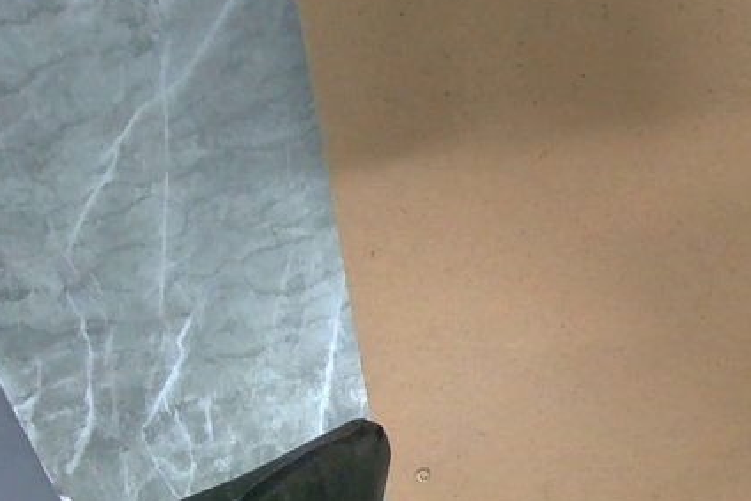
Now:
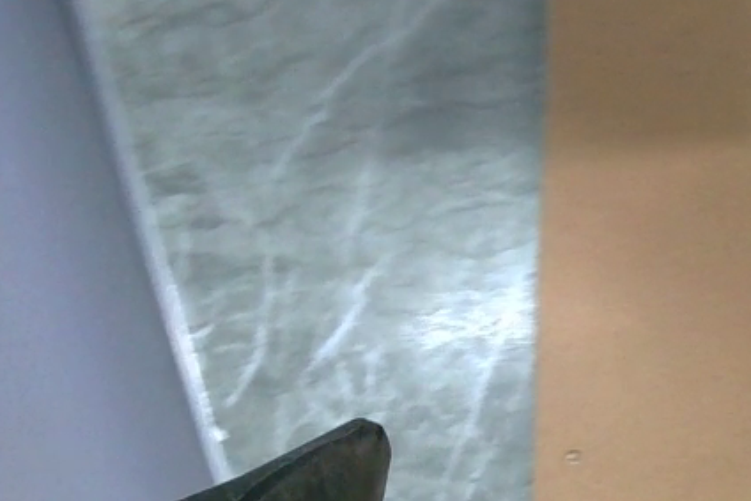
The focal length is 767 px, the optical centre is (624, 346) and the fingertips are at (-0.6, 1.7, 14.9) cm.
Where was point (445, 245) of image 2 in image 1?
[256, 286]
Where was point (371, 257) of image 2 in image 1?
[185, 307]
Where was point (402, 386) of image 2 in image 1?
[242, 429]
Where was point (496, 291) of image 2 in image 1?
[316, 324]
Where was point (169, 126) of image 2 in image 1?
out of view
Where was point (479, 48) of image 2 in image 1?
[250, 93]
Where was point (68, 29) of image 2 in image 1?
out of view
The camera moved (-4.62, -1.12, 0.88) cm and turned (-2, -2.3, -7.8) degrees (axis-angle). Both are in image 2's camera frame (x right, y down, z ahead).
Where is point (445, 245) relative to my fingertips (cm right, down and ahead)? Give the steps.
Same point in image 1: (256, 286)
Lens distortion: small
Without the rotation = (256, 286) rotated by (2, 2.3, 7.8) degrees = (305, 214)
Disparity in x = 305 − 445 = -140 px
Pixels from centre = 305 − 624 = -319 px
Depth = (focal length × move right − pixels from centre × move ahead) / disparity = (767 × (-4.62) − (-319) × 0.88) / (-140) = (-3543.54 − (-280.72)) / (-140) = -3262.82 / (-140) = 23.3 cm
Right of the camera = (x − centre x) × depth / focal length = (445 − 624) × 23.3 / 767 = -5.4 cm
Down from the camera = (y − centre y) × depth / focal length = (245 − 346) × 23.3 / 767 = -3.1 cm
From the fingertips = (right, down, depth) − fingertips = (-5.4, -3.1, 23.3) − (-0.6, 1.7, 14.9) = (-4.8, -4.8, 8.4) cm
Between the fingers? no
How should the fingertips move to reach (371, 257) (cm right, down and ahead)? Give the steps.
Same point in image 1: (185, 307)
Lens distortion: small
Without the rotation = (185, 307) rotated by (2, 2.3, 7.8) degrees = (234, 225)
Disparity in x = 234 − 371 = -137 px
Pixels from centre = 234 − 624 = -390 px
Depth = (focal length × move right − pixels from centre × move ahead) / disparity = (767 × (-4.62) − (-390) × 0.88) / (-137) = (-3543.54 − (-343.2)) / (-137) = -3200.34 / (-137) = 23.4 cm
Right of the camera = (x − centre x) × depth / focal length = (371 − 624) × 23.4 / 767 = -7.7 cm
Down from the camera = (y − centre y) × depth / focal length = (257 − 346) × 23.4 / 767 = -2.7 cm
From the fingertips = (right, down, depth) − fingertips = (-7.7, -2.7, 23.4) − (-0.6, 1.7, 14.9) = (-7.1, -4.4, 8.5) cm
Between the fingers? no
